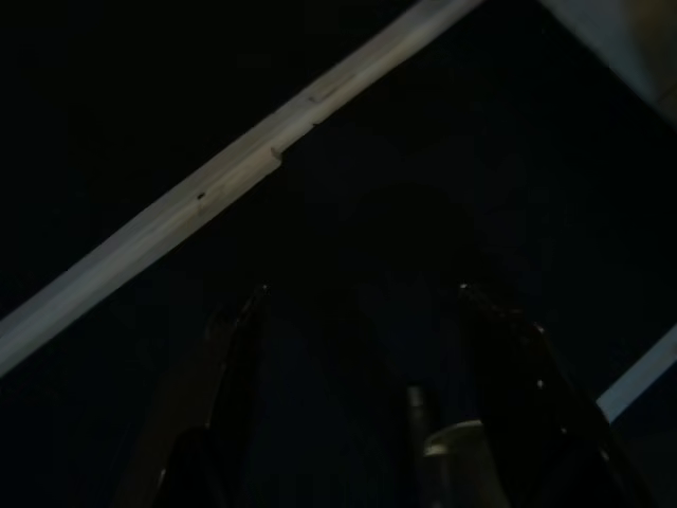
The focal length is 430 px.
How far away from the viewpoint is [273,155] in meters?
0.656

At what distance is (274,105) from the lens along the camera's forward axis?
0.676 meters

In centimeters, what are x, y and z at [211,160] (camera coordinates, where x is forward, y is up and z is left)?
(64.8, 14.0, 19.3)

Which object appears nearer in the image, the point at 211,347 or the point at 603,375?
the point at 211,347

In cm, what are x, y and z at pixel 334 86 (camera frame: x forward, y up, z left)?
(69.2, 26.8, 0.9)

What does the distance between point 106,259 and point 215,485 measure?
623mm

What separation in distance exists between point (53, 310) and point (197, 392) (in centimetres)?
63.8

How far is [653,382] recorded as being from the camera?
623 millimetres

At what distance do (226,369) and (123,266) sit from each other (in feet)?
1.980

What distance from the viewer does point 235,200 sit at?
0.636 m

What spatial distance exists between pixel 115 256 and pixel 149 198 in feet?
0.313

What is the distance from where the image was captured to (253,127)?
0.664 metres

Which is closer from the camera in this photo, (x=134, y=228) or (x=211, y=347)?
(x=211, y=347)

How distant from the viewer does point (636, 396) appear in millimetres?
617

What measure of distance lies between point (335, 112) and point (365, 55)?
118 millimetres

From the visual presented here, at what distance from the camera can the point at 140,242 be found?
0.617 m

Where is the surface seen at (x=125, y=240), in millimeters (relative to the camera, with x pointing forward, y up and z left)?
(615, 19, 305)

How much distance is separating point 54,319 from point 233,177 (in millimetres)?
311

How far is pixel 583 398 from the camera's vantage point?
0.235 ft

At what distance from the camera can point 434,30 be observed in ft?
2.397
